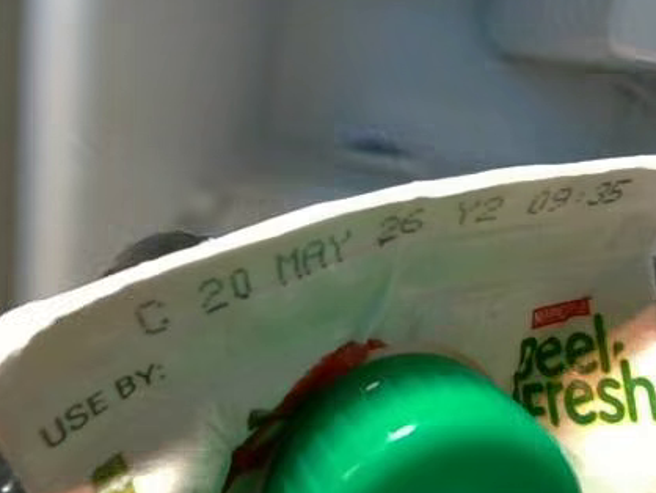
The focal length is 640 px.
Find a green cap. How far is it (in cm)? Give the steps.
Pixel: (421, 474)
Edge pixels: (272, 465), (570, 465)
Size in pixels = 570 - 272 = 298 px
Physical size ≈ 2.9 cm
Depth = focal length × physical size / size in pixels = 640 × 2.9 / 298 = 6.2 cm
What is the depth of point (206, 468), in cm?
6.1
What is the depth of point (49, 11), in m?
0.135
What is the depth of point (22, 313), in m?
0.053
